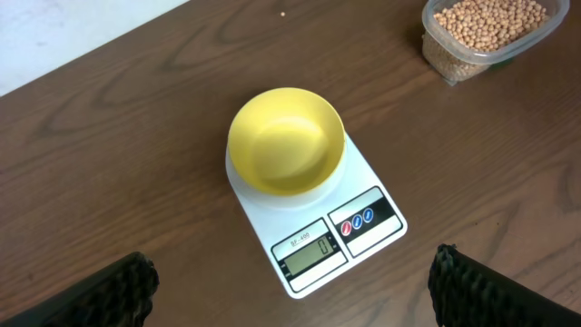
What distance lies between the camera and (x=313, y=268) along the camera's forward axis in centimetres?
31.6

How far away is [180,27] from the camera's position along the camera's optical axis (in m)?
0.470

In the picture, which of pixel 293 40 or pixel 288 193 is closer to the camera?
pixel 288 193

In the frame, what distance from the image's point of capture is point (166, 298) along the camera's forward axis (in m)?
0.331

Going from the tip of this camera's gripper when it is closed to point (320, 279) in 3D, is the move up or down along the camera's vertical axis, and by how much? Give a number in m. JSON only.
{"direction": "down", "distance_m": 0.089}

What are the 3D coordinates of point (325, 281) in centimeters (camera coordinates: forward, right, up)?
(31.3, 3.5, -12.5)

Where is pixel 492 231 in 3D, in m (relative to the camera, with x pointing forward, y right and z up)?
(0.331, 0.226, -0.076)

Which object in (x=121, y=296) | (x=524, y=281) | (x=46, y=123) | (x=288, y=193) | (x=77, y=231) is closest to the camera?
(x=121, y=296)

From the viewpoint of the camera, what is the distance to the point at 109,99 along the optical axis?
43.2 centimetres

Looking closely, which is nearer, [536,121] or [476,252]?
[476,252]

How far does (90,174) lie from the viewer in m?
0.392

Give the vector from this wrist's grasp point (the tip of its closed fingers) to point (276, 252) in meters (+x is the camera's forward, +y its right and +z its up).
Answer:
(0.225, -0.017, -0.063)

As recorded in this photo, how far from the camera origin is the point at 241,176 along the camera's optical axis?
285mm

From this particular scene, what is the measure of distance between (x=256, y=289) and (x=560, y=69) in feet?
1.603

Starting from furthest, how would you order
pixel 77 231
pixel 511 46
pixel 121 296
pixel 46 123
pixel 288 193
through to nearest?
pixel 46 123 → pixel 77 231 → pixel 511 46 → pixel 288 193 → pixel 121 296

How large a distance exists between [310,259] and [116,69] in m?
0.403

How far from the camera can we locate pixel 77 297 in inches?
2.51

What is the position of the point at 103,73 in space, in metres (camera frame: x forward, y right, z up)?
(0.450, -0.292, 0.140)

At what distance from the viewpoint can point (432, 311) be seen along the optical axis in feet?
1.011

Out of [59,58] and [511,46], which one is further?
[59,58]

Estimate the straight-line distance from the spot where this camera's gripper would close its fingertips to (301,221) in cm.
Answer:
23.6

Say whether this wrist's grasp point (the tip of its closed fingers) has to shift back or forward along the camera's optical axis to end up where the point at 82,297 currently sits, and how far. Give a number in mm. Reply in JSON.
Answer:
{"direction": "back", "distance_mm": 31}

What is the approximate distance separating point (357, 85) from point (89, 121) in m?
0.386

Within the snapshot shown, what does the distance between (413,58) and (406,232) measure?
0.806 ft

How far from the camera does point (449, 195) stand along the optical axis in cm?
34.8

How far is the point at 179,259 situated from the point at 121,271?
0.961 ft

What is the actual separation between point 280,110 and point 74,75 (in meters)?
0.351
